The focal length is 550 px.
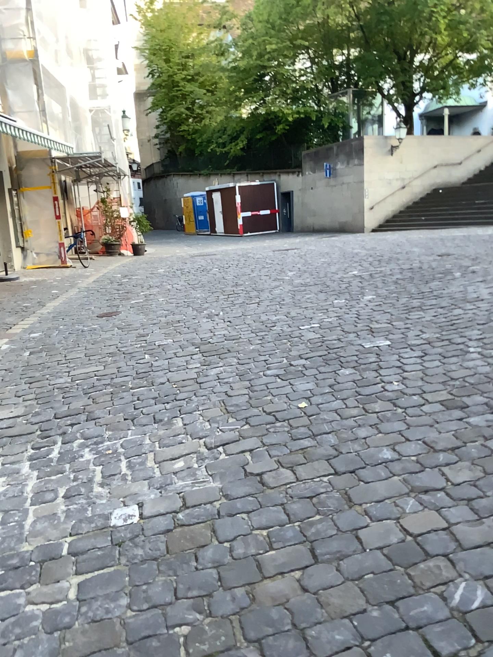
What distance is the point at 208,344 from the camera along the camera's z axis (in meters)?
4.84

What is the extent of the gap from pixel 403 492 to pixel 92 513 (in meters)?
1.35

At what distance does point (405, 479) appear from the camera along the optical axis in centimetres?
234

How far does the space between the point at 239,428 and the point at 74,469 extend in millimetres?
901

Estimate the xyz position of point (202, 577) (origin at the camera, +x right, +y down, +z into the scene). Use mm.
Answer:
(-149, 900, 1918)

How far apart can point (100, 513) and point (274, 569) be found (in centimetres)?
90

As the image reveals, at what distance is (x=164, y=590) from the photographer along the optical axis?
188cm

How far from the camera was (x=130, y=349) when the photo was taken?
4.96 metres

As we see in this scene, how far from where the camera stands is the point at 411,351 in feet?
13.1

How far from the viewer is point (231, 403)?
11.3 ft

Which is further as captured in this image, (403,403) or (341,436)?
(403,403)

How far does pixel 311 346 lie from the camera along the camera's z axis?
4.44 m

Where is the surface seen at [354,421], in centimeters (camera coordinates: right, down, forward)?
(59, 54, 297)

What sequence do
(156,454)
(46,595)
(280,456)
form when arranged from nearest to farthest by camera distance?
1. (46,595)
2. (280,456)
3. (156,454)

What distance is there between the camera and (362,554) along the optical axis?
1.92 meters

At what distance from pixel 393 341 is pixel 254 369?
1139 millimetres

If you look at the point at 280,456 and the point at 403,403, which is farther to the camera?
the point at 403,403

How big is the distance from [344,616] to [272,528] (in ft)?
1.66

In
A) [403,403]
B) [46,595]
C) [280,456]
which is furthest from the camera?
[403,403]

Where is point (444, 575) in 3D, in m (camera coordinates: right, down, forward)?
(0.65, 0.82, 1.77)

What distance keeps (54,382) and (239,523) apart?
258 cm

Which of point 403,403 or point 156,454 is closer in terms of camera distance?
point 156,454

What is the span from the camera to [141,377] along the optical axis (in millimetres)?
4160
